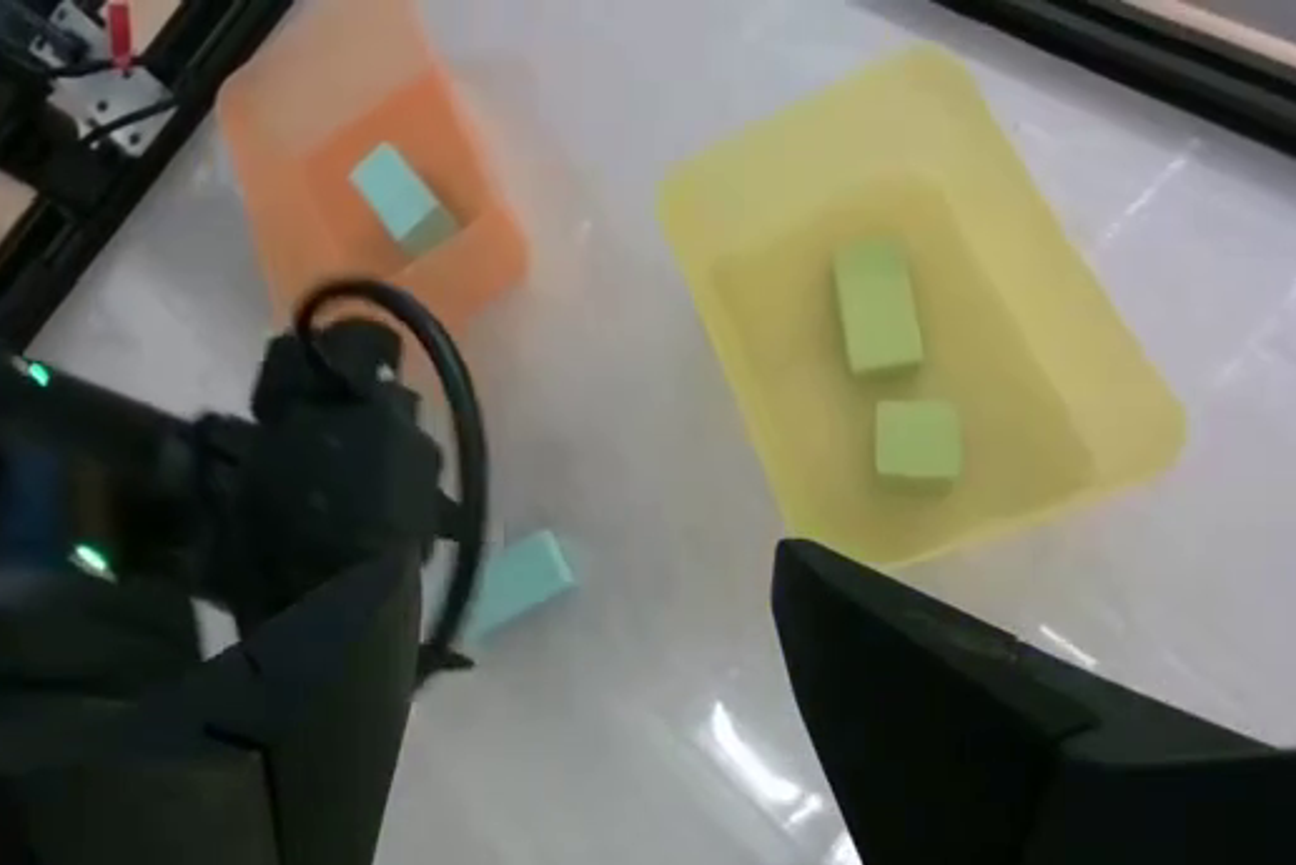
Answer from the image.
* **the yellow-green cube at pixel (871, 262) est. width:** 3.0 centimeters
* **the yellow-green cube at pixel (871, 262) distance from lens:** 35.5 centimeters
